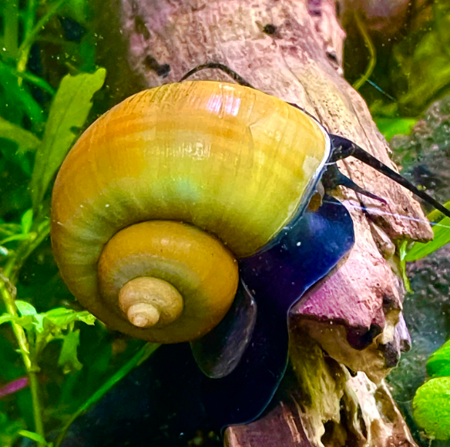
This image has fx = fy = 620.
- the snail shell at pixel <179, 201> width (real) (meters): 0.038
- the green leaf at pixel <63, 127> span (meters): 0.027
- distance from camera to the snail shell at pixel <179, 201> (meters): 0.082
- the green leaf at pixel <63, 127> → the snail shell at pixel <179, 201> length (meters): 0.038
